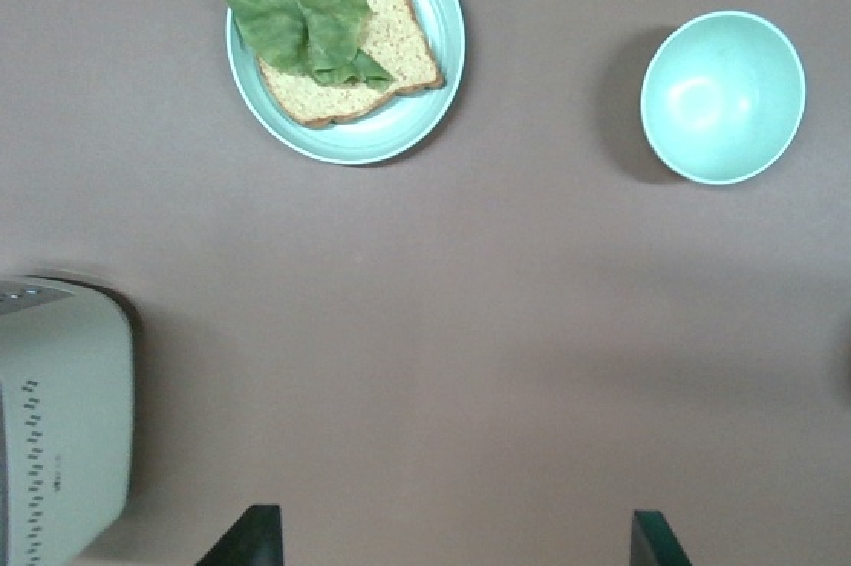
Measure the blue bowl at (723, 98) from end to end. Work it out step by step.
Actual span ≈ 13.7 cm
Opposite edges: (723, 11), (723, 184)
Span in the image = 184 − 11 = 173 px
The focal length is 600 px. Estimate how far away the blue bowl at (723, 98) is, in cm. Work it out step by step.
Distance = focal length × actual span / span in the image = 600 × 13.7 / 173 = 47.5 cm
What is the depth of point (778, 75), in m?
0.496
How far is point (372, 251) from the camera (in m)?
0.551
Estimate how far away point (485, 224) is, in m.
0.549
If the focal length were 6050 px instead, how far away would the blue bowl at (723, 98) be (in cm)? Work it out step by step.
Distance = focal length × actual span / span in the image = 6050 × 13.7 / 173 = 479.1 cm
